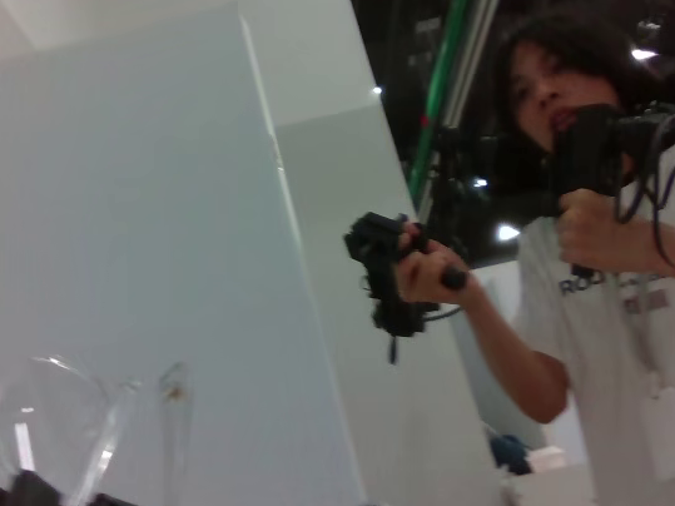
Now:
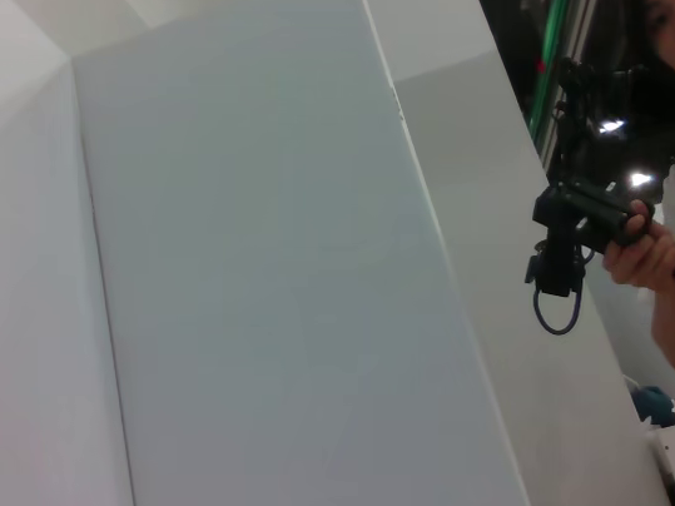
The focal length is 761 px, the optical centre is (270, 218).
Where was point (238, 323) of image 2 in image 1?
[100, 362]
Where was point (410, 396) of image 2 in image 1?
[268, 442]
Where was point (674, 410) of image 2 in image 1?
[526, 458]
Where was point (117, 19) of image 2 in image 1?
[1, 38]
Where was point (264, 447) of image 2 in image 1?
[117, 493]
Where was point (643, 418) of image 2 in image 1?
[498, 465]
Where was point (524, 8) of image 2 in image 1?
[411, 64]
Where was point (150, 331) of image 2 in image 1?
[6, 367]
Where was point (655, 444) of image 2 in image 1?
[509, 492]
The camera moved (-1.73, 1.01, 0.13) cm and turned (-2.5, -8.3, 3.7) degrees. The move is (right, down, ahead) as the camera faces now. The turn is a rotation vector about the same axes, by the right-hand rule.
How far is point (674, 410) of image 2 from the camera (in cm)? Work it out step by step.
Match in image 1: (526, 458)
Lens distortion: small
With the camera's turn undone = (526, 458) rotated by (2.5, 8.3, -3.7) degrees = (667, 414)
Parallax in x = 667 - 674 = -7 px, too small to triangulate
Estimated depth ≈ 180.2 cm
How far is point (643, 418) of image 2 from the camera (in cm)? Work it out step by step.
Match in image 1: (498, 465)
Lens distortion: small
With the camera's turn undone = (498, 465) rotated by (2.5, 8.3, -3.7) degrees = (636, 422)
Parallax in x = 636 - 643 = -7 px, too small to triangulate
Estimated depth ≈ 186.8 cm
